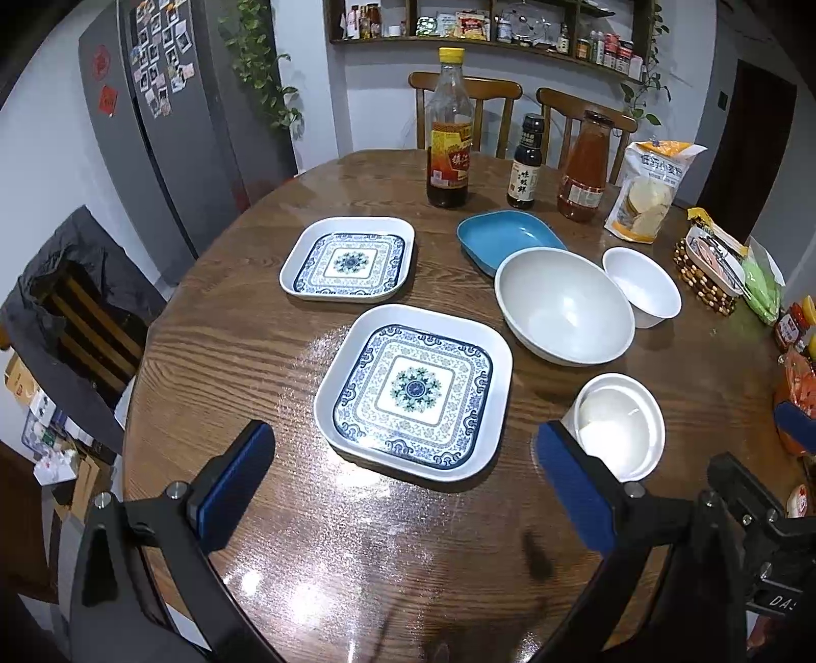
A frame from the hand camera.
The square white plate @ (414, 387) — how wide is it in reality? 15.2 cm
What depth does the camera see the blue oval dish at? 39.2 cm
What's the camera depth reading for the small white bowl @ (656, 300)? 30.8 cm
